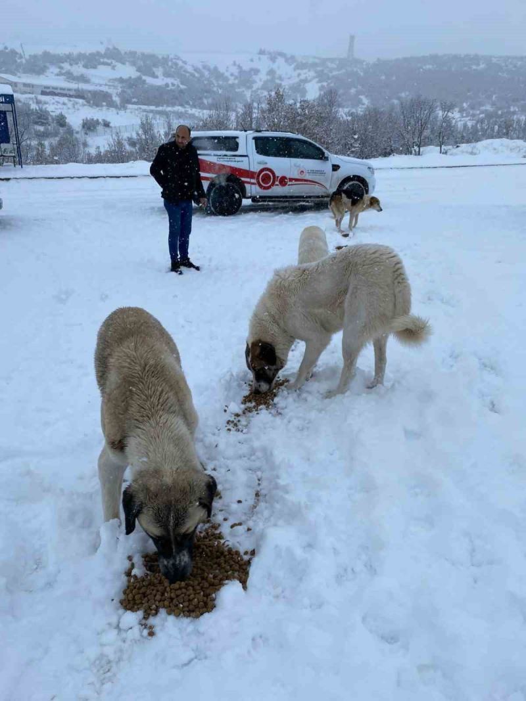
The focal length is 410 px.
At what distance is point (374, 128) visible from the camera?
4509 centimetres

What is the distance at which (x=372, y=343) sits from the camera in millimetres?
4754

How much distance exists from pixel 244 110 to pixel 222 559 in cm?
4694

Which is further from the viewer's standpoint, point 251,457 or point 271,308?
point 271,308

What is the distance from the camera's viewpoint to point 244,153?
1295 cm

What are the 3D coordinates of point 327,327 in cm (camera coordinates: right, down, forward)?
(76, -27, 476)

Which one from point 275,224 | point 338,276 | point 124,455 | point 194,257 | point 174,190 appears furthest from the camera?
point 275,224

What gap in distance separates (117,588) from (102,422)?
1.14 meters

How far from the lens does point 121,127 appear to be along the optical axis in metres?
64.2

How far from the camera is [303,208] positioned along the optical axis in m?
14.8

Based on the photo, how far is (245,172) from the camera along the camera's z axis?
42.8ft

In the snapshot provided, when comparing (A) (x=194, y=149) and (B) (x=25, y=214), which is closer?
(A) (x=194, y=149)

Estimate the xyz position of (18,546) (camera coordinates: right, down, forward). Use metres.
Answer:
(-1.77, 1.42, 2.94)

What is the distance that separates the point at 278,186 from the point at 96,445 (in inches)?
455

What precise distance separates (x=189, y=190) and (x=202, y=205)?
49 cm

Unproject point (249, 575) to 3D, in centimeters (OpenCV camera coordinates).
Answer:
(-9, 154, 278)

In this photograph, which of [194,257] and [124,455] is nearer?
[124,455]

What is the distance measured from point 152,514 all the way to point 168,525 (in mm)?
113

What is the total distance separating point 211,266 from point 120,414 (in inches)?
254

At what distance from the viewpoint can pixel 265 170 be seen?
13172mm

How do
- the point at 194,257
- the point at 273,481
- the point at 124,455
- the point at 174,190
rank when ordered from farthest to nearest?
the point at 194,257
the point at 174,190
the point at 273,481
the point at 124,455

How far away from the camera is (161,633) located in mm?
2465

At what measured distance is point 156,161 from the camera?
7707mm
